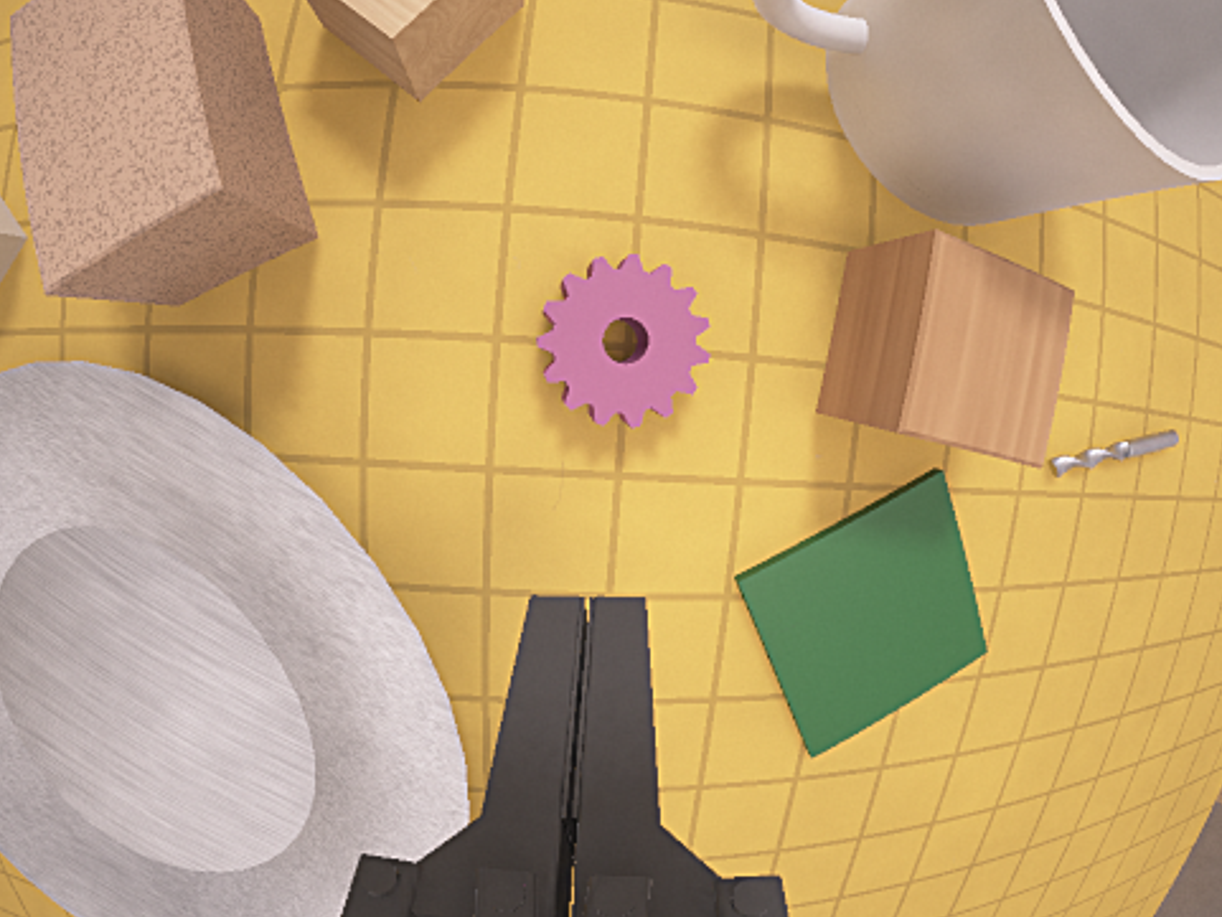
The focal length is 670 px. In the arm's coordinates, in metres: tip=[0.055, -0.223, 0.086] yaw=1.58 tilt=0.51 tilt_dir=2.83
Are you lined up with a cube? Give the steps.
Cube: pixel (412, 16)
Going straight down, the gripper lands at: (567, 528)
Offset right in the image ~ -0.034 m
Offset up in the image ~ 0.116 m
Image right, in the arm's axes = (cos(yaw), sin(yaw)) = (cos(1.58), sin(1.58)) = (-0.009, 1.000)
Image up, in the arm's axes = (-sin(yaw), cos(yaw)) = (-1.000, -0.009)
Move = offset right * image right + offset up * image up = -0.034 * (-0.009, 1.000) + 0.116 * (-1.000, -0.009) = (-0.116, -0.035) m
New position = tip + move = (0.055, -0.223) + (-0.116, -0.035) = (-0.061, -0.258) m
Distance to move = sqrt((-0.116)**2 + (-0.035)**2) = 0.121 m
Lined up (within 0.02 m)? 0.121 >= 0.02, so no
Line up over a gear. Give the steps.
Gear: pixel (659, 341)
Going straight down, the gripper lands at: (567, 528)
Offset right in the image ~ 0.020 m
Offset up in the image ~ 0.047 m
Image right, in the arm's axes = (cos(yaw), sin(yaw)) = (cos(1.58), sin(1.58)) = (-0.009, 1.000)
Image up, in the arm's axes = (-sin(yaw), cos(yaw)) = (-1.000, -0.009)
Move = offset right * image right + offset up * image up = 0.020 * (-0.009, 1.000) + 0.047 * (-1.000, -0.009) = (-0.047, 0.020) m
New position = tip + move = (0.055, -0.223) + (-0.047, 0.020) = (0.008, -0.203) m
Distance to move = sqrt((-0.047)**2 + 0.020**2) = 0.051 m
Lined up before the move (within 0.02 m)? 0.051 >= 0.02, so no
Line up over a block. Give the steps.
Block: pixel (948, 346)
Going straight down, the gripper lands at: (567, 528)
Offset right in the image ~ 0.078 m
Offset up in the image ~ 0.048 m
Image right, in the arm's axes = (cos(yaw), sin(yaw)) = (cos(1.58), sin(1.58)) = (-0.009, 1.000)
Image up, in the arm's axes = (-sin(yaw), cos(yaw)) = (-1.000, -0.009)
Move = offset right * image right + offset up * image up = 0.078 * (-0.009, 1.000) + 0.048 * (-1.000, -0.009) = (-0.049, 0.078) m
New position = tip + move = (0.055, -0.223) + (-0.049, 0.078) = (0.006, -0.145) m
Distance to move = sqrt((-0.049)**2 + 0.078**2) = 0.092 m
Lined up before the move (within 0.02 m)? 0.092 >= 0.02, so no
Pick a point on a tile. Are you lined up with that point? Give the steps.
Tile: pixel (867, 613)
Going straight down, the gripper lands at: (567, 528)
Offset right in the image ~ 0.087 m
Offset up in the image ~ -0.030 m
Image right, in the arm's axes = (cos(yaw), sin(yaw)) = (cos(1.58), sin(1.58)) = (-0.009, 1.000)
Image up, in the arm's axes = (-sin(yaw), cos(yaw)) = (-1.000, -0.009)
Move = offset right * image right + offset up * image up = 0.087 * (-0.009, 1.000) + (-0.030) * (-1.000, -0.009) = (0.029, 0.087) m
New position = tip + move = (0.055, -0.223) + (0.029, 0.087) = (0.084, -0.136) m
Distance to move = sqrt(0.029**2 + 0.087**2) = 0.092 m
Lined up (within 0.02 m)? 0.092 >= 0.02, so no
